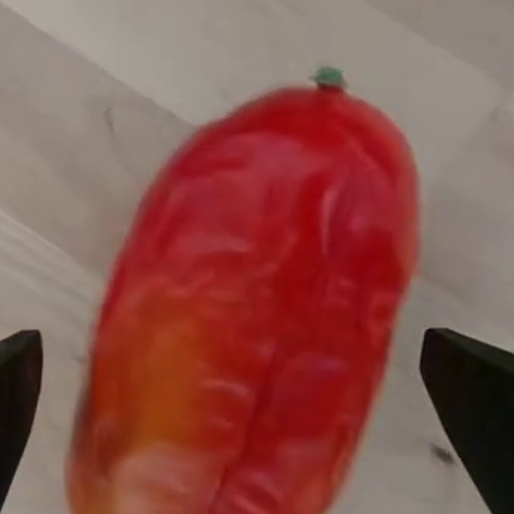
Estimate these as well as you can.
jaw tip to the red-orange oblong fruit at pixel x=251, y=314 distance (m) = 0.029
